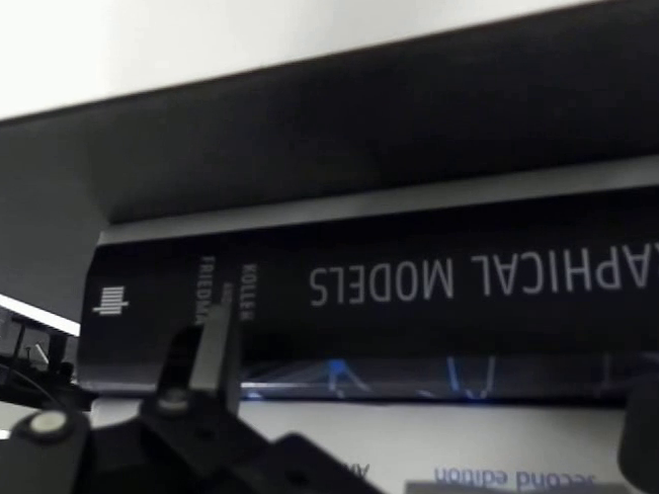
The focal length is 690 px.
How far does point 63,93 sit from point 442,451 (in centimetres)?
10.8

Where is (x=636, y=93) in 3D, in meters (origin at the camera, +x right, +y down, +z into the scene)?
(0.055, -0.027, 0.127)

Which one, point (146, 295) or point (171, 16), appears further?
point (146, 295)

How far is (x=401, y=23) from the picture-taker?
0.364 feet

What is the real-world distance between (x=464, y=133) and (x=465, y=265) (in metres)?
0.028

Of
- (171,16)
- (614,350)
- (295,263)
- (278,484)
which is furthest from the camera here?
(295,263)

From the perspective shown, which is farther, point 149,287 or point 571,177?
point 149,287

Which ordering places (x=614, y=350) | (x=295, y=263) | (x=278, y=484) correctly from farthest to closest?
1. (x=295, y=263)
2. (x=614, y=350)
3. (x=278, y=484)

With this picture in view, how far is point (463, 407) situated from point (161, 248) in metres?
0.085

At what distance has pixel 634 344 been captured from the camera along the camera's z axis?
13.4cm

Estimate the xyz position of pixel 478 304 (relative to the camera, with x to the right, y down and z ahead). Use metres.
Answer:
(0.031, 0.012, 0.146)

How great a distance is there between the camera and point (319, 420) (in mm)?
163

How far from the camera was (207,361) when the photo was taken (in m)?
0.131

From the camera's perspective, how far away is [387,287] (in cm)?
15.4

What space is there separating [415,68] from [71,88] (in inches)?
2.56

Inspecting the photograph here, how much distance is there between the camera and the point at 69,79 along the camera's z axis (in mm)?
127

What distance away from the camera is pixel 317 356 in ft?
0.510

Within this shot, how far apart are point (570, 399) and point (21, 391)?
23.48 inches

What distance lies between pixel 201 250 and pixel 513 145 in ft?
0.260

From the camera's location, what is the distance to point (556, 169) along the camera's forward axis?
15.5 centimetres

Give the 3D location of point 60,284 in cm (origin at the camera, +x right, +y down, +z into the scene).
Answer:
(-9.8, 1.4, 24.6)

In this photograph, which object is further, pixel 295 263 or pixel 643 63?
pixel 295 263

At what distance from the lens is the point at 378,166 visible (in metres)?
0.156
